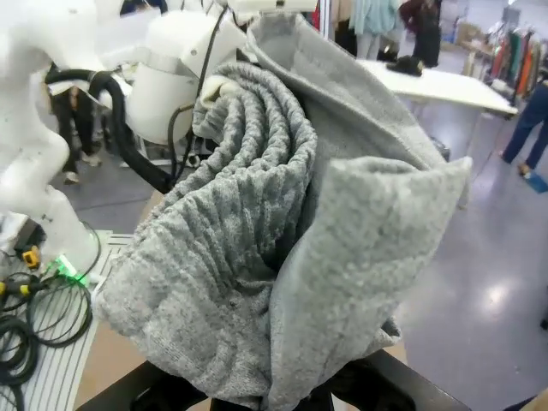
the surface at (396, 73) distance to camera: 174.3 cm.
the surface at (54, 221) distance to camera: 67.2 cm.
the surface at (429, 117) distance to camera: 325.1 cm.
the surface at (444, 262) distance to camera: 171.2 cm.
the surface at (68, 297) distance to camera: 73.2 cm.
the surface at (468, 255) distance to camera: 173.3 cm.
